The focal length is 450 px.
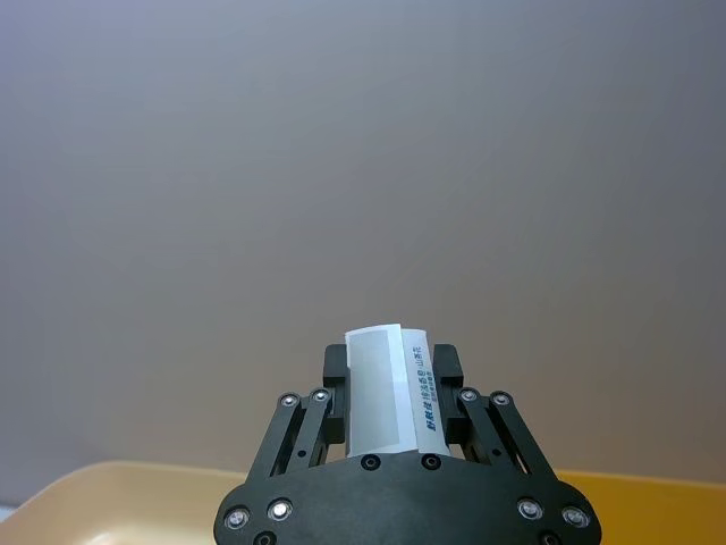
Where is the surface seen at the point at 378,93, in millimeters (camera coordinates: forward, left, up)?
(335, -10, 135)

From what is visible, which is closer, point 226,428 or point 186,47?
point 186,47

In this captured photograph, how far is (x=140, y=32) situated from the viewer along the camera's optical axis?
37.1 cm

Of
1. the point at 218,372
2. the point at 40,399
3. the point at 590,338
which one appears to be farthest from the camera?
the point at 40,399

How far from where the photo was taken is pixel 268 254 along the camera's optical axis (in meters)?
0.386

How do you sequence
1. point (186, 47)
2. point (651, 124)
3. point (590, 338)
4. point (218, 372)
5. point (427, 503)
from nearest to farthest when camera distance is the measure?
point (427, 503), point (651, 124), point (590, 338), point (186, 47), point (218, 372)

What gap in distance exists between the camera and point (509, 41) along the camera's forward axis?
1.002 feet

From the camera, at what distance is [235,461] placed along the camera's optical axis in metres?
0.443

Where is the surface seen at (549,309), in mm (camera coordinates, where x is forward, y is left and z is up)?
(340, -141, -28)

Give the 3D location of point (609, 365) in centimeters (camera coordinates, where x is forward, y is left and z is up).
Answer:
(33.8, -18.7, -7.1)

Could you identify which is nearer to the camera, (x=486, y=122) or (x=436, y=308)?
(x=486, y=122)

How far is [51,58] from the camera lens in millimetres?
394

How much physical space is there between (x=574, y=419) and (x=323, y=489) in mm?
303

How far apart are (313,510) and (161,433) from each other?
1.358 ft

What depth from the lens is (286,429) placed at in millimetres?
141

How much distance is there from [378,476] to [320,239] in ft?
0.886

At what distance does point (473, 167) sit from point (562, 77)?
8.2 centimetres

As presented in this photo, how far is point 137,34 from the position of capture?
37.2 cm

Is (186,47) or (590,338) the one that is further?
(186,47)

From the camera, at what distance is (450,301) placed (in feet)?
1.170

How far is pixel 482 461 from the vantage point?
0.442 feet

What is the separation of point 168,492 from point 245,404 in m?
0.142

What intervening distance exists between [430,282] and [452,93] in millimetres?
142
